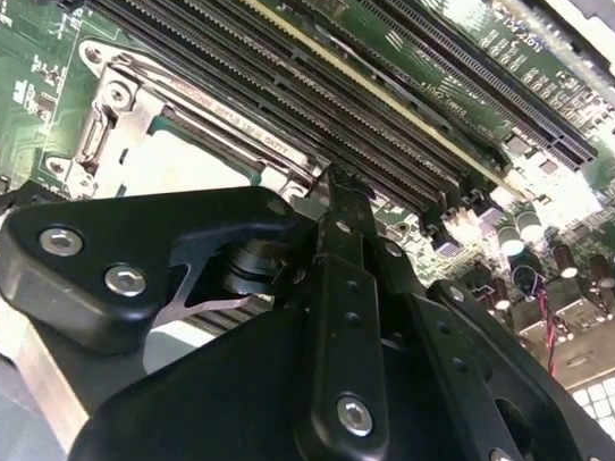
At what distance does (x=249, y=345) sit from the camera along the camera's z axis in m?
0.075

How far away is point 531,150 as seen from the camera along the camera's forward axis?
0.488ft

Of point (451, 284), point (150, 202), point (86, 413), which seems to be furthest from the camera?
point (451, 284)

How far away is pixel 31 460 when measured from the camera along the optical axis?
17.3 centimetres

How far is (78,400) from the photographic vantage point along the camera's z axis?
6.2cm

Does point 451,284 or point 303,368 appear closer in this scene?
point 303,368

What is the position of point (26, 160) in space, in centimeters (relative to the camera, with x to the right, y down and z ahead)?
(-11.2, -2.8, 17.8)

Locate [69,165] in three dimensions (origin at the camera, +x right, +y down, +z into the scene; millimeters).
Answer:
(-93, -26, 175)

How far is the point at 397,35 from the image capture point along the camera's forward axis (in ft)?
0.426

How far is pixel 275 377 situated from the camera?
71mm

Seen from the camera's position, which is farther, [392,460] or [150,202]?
[150,202]

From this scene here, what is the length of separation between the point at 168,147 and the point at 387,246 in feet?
0.278

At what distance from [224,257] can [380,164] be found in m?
0.076

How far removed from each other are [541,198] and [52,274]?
155mm

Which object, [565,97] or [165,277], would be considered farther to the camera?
[565,97]

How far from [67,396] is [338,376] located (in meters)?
0.039

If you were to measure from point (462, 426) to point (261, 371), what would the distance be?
3.2 centimetres

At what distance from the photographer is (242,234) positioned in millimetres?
100

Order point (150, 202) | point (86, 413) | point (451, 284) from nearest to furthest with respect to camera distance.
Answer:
point (86, 413)
point (150, 202)
point (451, 284)

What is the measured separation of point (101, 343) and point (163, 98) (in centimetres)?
10.2

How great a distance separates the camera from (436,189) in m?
0.161

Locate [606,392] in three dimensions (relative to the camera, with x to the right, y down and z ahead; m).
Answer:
(0.110, 0.059, 0.165)

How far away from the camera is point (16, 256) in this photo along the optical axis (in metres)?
0.066
